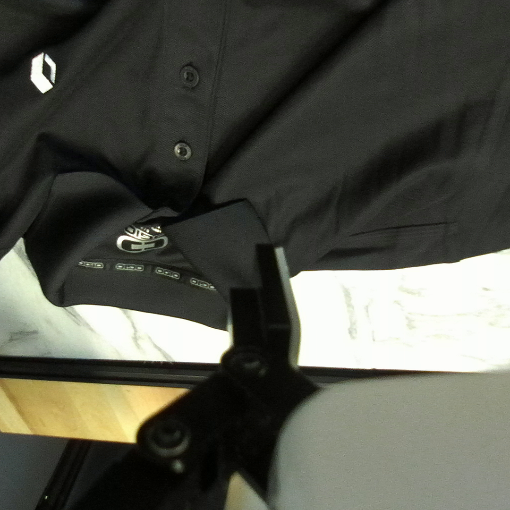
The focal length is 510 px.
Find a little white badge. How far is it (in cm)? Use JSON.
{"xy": [43, 72], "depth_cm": 29.3}
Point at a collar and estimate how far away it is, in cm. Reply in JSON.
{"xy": [77, 227], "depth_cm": 36.4}
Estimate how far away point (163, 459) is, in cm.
8.8
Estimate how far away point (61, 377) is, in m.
0.52
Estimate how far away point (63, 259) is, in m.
0.38
